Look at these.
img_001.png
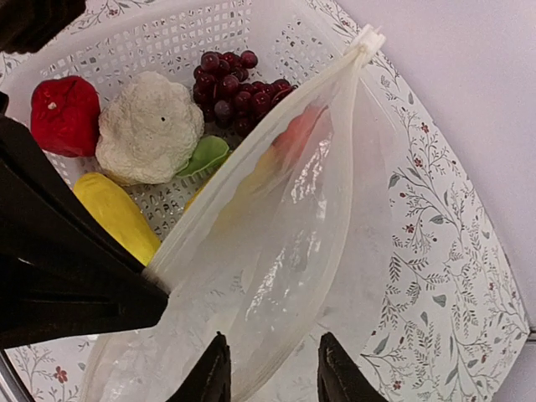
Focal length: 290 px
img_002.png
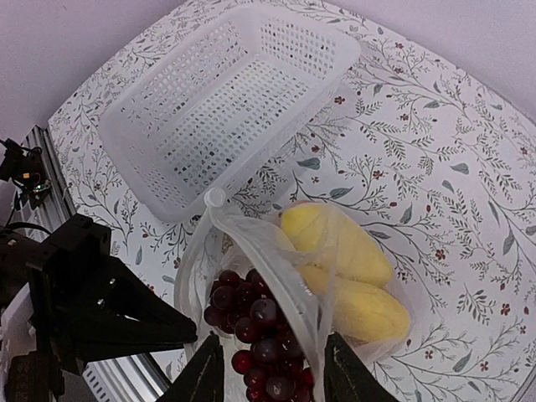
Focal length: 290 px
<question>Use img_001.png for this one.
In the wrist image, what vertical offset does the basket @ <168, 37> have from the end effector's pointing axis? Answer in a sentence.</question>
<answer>The basket @ <168, 37> is 13.5 cm up.</answer>
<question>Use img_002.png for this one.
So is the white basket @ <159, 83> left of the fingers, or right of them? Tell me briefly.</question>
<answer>Going by the photo, left.</answer>
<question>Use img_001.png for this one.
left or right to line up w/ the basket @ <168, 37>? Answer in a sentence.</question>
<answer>The answer is left.</answer>
